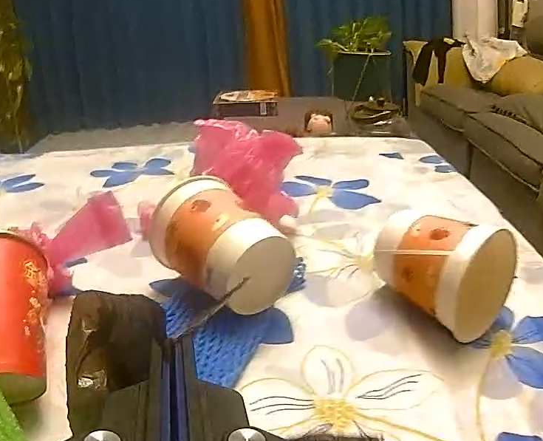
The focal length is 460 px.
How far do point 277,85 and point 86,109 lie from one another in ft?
4.67

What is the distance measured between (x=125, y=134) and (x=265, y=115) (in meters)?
1.65

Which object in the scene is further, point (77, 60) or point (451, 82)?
point (77, 60)

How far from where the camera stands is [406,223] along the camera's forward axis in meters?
0.28

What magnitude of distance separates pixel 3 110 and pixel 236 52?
1.67 m

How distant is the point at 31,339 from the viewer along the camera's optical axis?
188 millimetres

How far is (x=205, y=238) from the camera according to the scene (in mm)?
259

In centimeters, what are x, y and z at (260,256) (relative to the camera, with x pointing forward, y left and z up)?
(25.3, 0.6, -2.0)

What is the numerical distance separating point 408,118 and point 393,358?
9.025 feet

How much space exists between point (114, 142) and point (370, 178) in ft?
8.81

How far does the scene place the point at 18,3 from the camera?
2.74 meters

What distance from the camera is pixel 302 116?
1684 mm

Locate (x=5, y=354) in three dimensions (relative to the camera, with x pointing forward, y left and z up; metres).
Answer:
(0.172, 0.117, -0.061)

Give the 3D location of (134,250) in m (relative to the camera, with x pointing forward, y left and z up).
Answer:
(0.355, 0.110, -0.024)

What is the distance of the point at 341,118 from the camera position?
139.2 centimetres

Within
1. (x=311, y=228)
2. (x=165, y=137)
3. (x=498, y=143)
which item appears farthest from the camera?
(x=165, y=137)

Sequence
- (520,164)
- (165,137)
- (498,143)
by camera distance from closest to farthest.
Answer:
1. (520,164)
2. (498,143)
3. (165,137)

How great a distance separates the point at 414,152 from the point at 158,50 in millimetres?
2864

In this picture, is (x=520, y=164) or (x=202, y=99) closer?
(x=520, y=164)

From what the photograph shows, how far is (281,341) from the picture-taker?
26.1 cm

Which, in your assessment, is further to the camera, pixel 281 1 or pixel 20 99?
pixel 281 1

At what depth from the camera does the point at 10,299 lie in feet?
0.61

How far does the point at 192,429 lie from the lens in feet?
0.28
